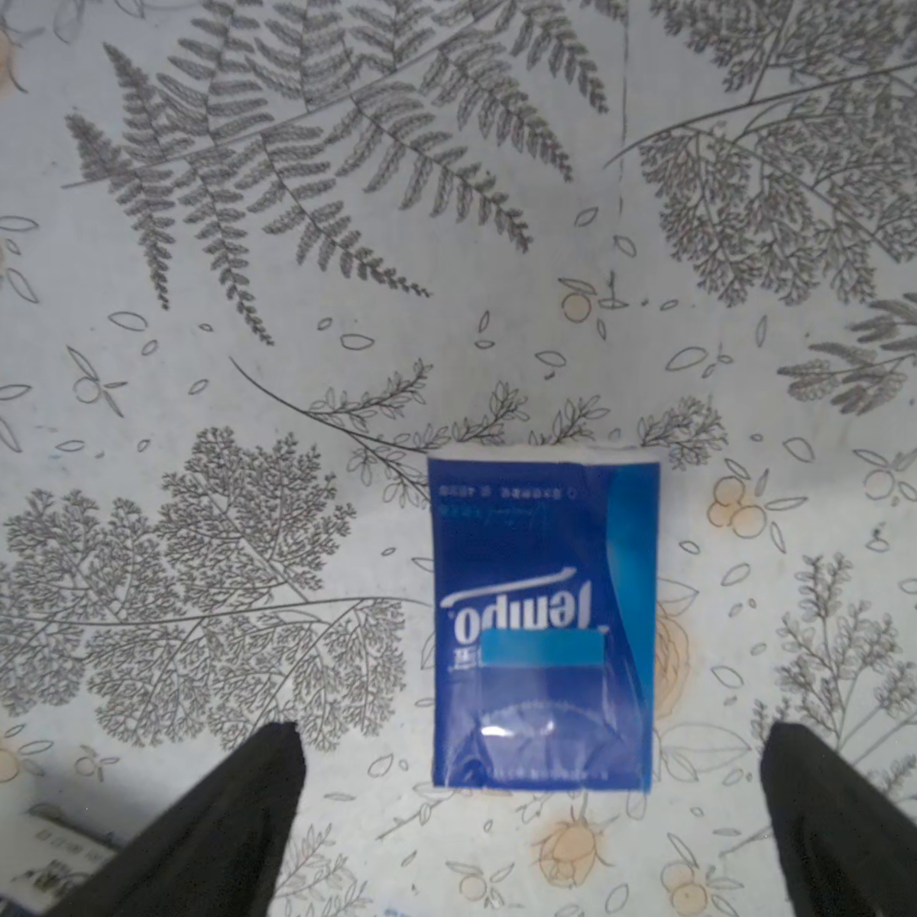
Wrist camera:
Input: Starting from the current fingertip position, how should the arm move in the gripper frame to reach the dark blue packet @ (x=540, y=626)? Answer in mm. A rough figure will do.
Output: right 1 millimetre, up 7 millimetres, forward 23 millimetres
